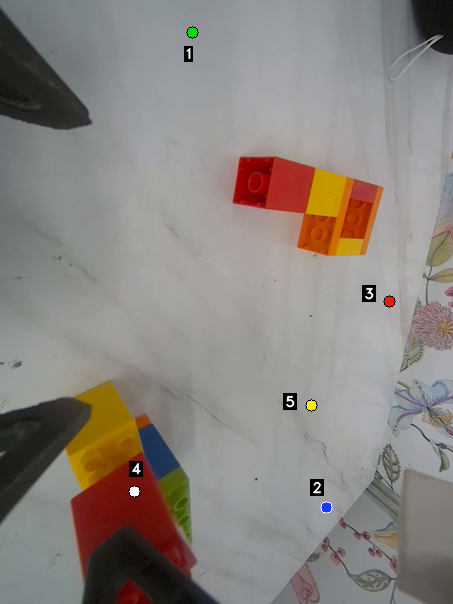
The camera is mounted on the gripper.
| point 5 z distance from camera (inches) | 15.0 |
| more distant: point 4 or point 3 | point 3 |
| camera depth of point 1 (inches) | 5.3 |
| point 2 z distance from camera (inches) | 22.0 |
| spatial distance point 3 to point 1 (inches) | 15.6 |
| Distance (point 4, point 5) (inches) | 11.5 |
